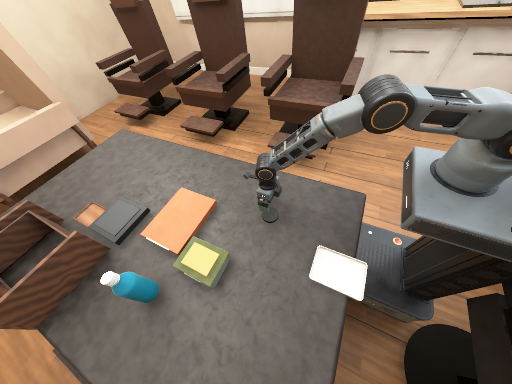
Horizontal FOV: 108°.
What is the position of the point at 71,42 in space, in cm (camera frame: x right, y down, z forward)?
(-280.0, -226.9, 283.6)

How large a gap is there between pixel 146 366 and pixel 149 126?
118.85 inches

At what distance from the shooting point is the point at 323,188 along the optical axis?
0.826 metres

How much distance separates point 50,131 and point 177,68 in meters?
1.467

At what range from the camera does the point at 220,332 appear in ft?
1.805

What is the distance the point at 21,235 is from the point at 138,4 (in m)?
2.933

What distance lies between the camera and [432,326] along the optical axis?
1068 mm

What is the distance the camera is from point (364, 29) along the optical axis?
79.98 inches

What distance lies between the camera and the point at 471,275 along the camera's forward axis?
2.222ft

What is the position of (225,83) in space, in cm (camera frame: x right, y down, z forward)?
(-32.4, -115.3, 198.5)

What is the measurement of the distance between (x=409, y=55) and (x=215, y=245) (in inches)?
110.64

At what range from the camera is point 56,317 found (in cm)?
62.2

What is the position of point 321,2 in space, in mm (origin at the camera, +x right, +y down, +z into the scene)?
(554, -1602, 1579)

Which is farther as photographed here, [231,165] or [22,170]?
[22,170]

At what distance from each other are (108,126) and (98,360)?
134.02 inches

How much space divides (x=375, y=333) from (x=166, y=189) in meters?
1.441

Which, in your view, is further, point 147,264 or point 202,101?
point 202,101

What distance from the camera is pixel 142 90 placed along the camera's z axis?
2.539 metres

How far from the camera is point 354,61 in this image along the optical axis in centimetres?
169.4

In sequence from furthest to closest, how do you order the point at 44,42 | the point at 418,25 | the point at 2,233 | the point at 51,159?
1. the point at 44,42
2. the point at 51,159
3. the point at 418,25
4. the point at 2,233

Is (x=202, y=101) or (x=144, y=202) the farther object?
(x=202, y=101)

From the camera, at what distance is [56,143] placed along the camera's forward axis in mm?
2053

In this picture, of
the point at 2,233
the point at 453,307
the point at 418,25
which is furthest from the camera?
the point at 418,25
